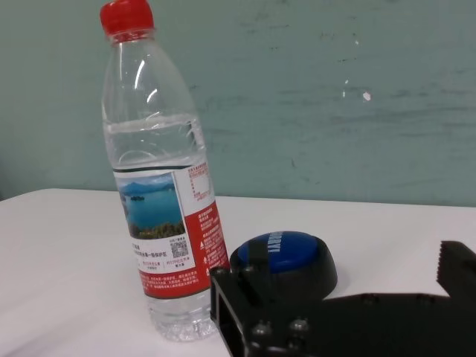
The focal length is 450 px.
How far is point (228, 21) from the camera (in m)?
0.571
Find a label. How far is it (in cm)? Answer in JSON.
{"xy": [169, 206], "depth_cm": 28.1}
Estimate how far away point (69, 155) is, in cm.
87.5
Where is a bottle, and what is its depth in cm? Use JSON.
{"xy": [151, 124], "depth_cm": 27.4}
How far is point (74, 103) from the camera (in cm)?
81.5
